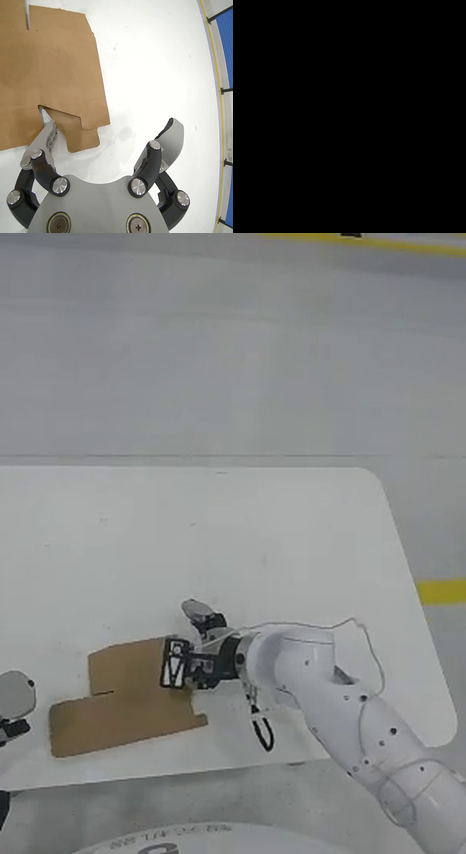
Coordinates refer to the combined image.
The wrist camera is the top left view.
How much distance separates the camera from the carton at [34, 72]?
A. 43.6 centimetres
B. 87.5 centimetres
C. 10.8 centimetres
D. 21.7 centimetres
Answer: C. 10.8 centimetres
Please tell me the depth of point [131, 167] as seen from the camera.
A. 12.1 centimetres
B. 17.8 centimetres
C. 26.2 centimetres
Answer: B. 17.8 centimetres
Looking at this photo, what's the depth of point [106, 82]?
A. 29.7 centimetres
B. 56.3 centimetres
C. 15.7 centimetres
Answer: C. 15.7 centimetres
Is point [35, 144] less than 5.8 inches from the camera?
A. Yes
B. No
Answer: A. Yes
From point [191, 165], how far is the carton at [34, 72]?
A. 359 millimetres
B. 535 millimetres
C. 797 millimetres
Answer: A. 359 millimetres
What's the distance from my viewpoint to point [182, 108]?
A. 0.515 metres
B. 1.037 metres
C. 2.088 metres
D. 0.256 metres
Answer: D. 0.256 metres
